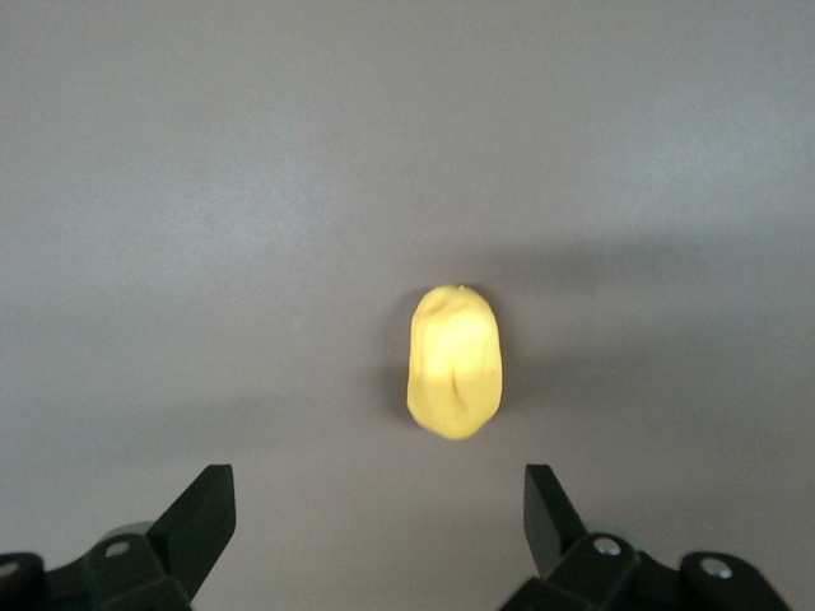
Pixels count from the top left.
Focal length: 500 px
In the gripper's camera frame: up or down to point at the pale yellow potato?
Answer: up
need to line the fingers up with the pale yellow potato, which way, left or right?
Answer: right
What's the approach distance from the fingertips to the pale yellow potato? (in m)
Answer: 0.116 metres
